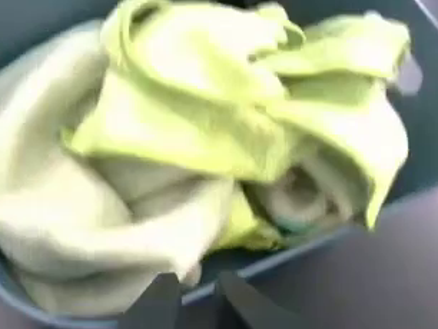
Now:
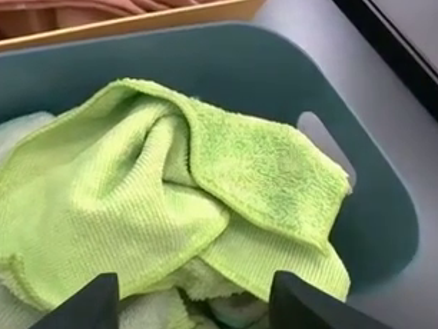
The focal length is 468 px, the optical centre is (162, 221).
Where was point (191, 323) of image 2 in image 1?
[253, 223]
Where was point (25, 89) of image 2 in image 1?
out of view
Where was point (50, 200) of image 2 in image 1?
[117, 92]
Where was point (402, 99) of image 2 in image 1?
out of view
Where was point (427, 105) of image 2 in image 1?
out of view
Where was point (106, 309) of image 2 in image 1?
on the gripper
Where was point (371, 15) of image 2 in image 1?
out of view
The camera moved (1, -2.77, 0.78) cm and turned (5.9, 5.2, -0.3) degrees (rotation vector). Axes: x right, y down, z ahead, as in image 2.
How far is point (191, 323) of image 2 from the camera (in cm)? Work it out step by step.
In image 1: (253, 223)
Lens distortion: small
Corrected for the turn = (253, 223) rotated by (-5.9, -5.2, 0.3) degrees = (210, 271)
Disparity in y = 271 - 323 = -52 px
Pixels from centre = 271 - 221 = 50 px
Depth = (focal length * move down - pixels from centre * move ahead) / disparity = (468 * (-2.77) - 50 * 0.78) / (-52) = (-1296.36 - 39) / (-52) = -1335.36 / (-52) = 25.7 cm
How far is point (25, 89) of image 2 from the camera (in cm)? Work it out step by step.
In image 1: out of view, so can't triangulate
Estimated depth: about 25.6 cm
